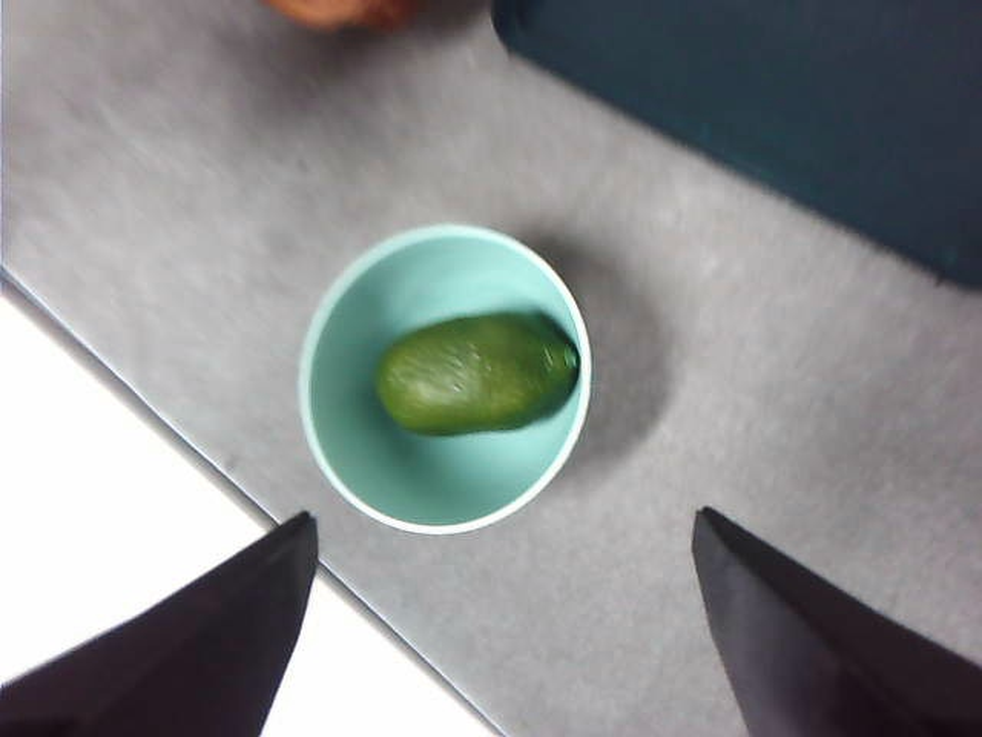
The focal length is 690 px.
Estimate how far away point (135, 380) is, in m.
0.381
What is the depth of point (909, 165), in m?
0.277
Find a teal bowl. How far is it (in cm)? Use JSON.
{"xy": [441, 272], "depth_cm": 30.1}
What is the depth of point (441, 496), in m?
0.286
